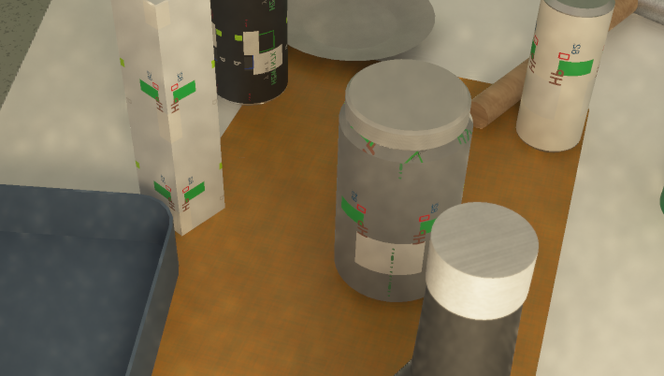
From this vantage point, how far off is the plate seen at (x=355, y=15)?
90.4 cm
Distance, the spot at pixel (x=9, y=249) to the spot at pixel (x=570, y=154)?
43.6 cm
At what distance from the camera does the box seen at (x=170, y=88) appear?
60.0 cm
